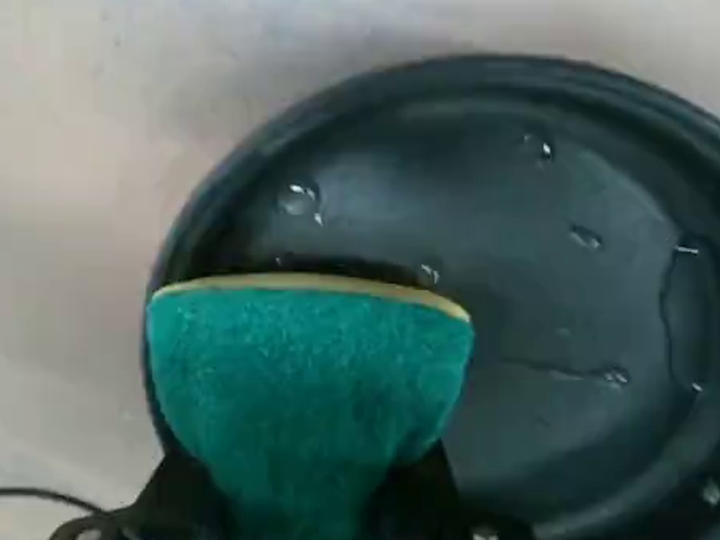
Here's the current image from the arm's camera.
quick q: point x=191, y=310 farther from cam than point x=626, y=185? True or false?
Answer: False.
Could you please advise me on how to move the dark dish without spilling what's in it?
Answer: Keep it level and move slowly.
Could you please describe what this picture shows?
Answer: A gripper is holding a green scouring sponge with a yellowish edge over a dark, round dish that has drops of water in it, on a pale surface.
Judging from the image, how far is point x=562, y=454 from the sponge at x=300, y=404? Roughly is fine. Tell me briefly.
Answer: It's about 0.10 metres.
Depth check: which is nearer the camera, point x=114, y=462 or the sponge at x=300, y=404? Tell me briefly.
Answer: It's the sponge at x=300, y=404.
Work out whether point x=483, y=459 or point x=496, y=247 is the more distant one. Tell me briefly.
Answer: Point x=483, y=459 lies farther out.
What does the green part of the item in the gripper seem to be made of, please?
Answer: Rough, fibrous scouring material.
